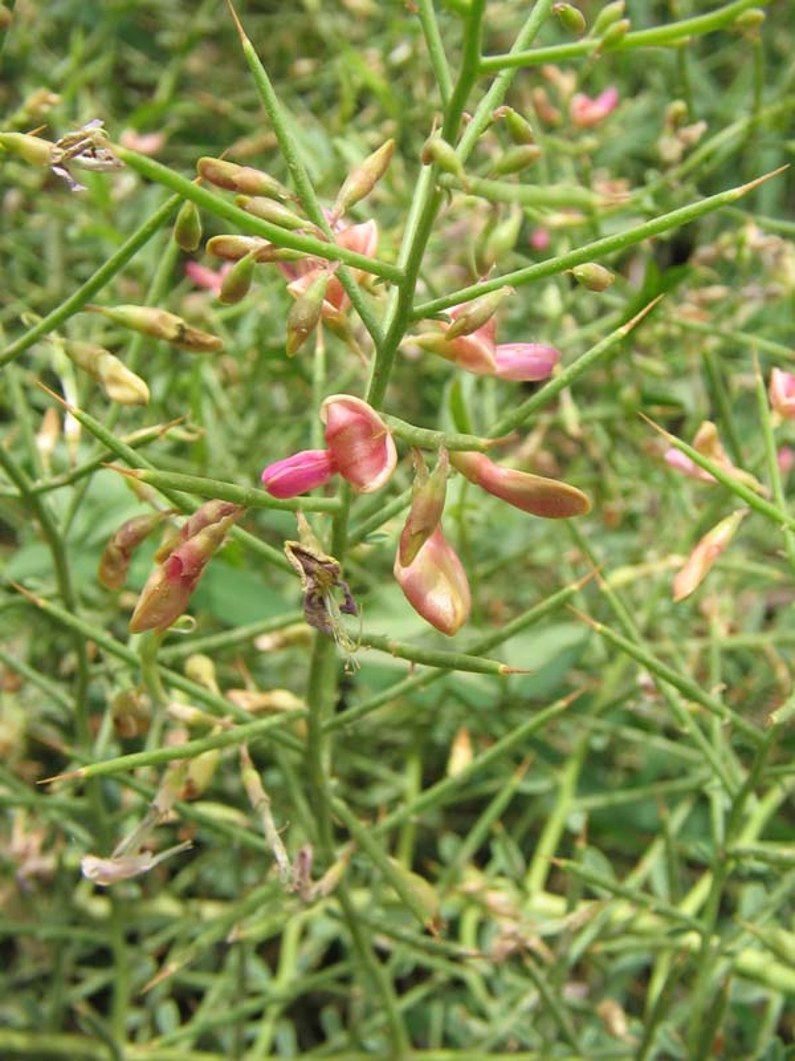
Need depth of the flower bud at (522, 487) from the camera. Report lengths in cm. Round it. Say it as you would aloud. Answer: seventeen centimetres
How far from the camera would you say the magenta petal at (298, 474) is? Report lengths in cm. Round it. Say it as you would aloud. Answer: seventeen centimetres
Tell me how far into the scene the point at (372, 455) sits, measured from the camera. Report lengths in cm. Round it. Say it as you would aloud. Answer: sixteen centimetres
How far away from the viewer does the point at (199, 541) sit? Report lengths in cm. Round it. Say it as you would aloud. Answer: seventeen centimetres
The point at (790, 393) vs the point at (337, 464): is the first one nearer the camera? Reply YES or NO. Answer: NO
